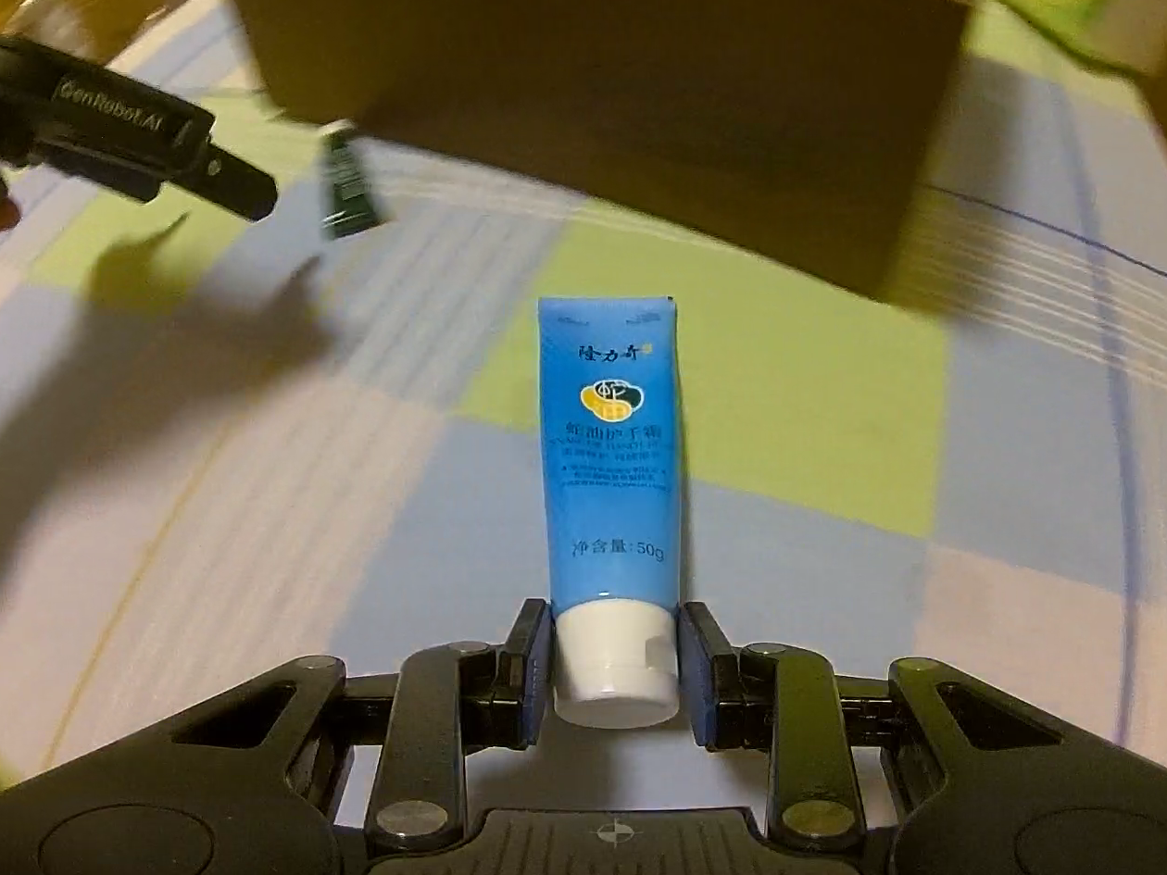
[INFO] the blue hand cream tube - width (centimeters): 2.8
